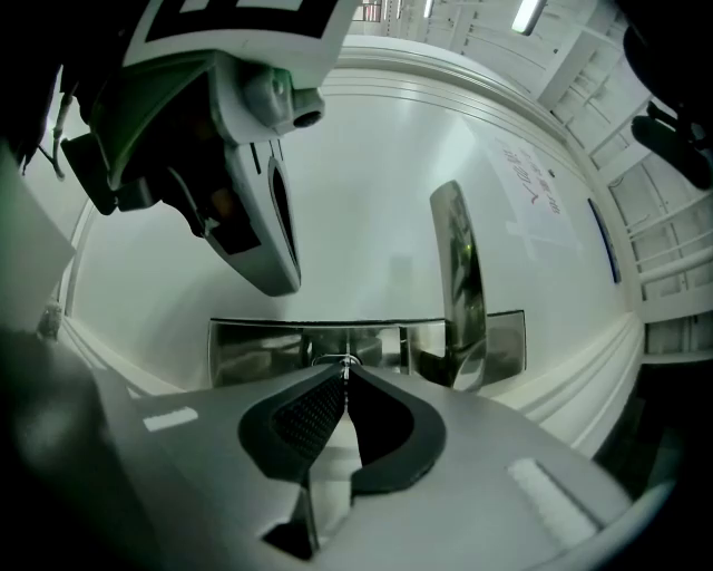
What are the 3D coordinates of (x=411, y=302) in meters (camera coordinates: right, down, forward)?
(0.050, 0.018, 0.144)

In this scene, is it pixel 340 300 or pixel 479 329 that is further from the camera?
pixel 340 300

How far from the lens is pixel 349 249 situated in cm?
15.4

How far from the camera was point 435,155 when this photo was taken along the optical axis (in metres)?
0.192

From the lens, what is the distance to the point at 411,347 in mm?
128

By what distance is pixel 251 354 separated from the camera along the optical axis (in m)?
0.125

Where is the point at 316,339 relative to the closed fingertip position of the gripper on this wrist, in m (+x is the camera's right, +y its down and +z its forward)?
(-0.024, -0.007, 0.024)

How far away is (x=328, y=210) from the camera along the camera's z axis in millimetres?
163

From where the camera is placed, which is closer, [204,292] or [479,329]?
[479,329]

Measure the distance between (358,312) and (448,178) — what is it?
7.98 inches

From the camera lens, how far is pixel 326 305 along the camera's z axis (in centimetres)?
14.1

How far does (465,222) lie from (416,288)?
2.97 inches

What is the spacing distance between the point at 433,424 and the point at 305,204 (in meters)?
0.193

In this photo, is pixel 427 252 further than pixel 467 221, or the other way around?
pixel 427 252

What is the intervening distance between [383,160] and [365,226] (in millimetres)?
106

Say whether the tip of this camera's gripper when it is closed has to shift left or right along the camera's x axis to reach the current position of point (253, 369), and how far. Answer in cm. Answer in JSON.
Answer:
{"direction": "left", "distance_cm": 8.0}

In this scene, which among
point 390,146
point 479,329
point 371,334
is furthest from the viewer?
point 390,146

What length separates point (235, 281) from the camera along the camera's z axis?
14.3 centimetres

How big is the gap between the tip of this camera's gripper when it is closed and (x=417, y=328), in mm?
68

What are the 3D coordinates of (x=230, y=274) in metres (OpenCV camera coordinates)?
(-0.123, -0.007, 0.144)

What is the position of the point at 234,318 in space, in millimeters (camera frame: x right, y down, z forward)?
(-111, 33, 134)

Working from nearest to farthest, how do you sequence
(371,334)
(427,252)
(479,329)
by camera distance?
(479,329), (371,334), (427,252)

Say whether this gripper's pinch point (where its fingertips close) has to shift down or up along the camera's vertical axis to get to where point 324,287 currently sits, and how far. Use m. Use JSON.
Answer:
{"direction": "up", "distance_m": 0.049}

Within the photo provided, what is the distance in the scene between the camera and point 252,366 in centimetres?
12.3

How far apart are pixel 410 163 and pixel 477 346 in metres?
0.218

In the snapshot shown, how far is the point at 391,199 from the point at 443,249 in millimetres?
102

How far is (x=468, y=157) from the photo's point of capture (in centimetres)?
19.8
